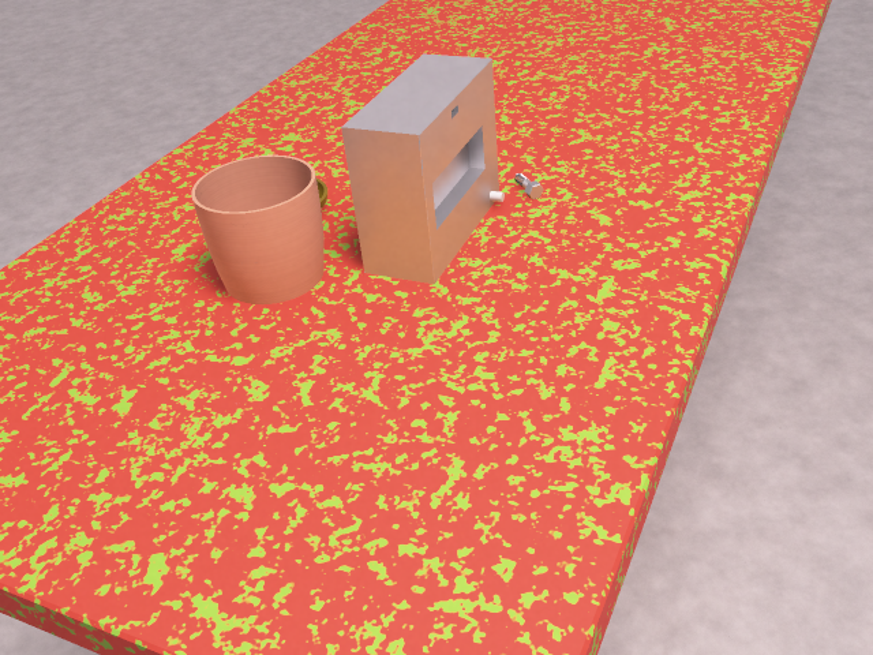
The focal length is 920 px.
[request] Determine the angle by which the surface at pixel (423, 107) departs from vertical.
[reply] 90°
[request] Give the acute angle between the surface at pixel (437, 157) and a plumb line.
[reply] 0°
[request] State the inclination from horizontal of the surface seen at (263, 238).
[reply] 88°
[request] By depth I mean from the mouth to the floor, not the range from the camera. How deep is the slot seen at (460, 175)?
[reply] 1.2 centimetres
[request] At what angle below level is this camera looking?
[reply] 36°
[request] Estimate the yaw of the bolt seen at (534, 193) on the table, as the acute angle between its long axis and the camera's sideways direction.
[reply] 66°
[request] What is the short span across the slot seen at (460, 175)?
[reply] 3.6 centimetres
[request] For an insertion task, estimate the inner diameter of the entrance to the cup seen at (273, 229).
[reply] 8.0 centimetres
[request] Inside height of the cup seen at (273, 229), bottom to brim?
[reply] 6.9 centimetres
